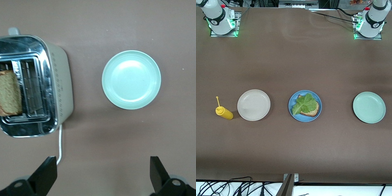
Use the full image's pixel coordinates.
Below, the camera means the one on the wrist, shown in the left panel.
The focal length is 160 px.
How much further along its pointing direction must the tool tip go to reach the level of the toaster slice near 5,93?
8.1 in from the fingertips.
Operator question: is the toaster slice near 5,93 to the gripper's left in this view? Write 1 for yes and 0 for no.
1
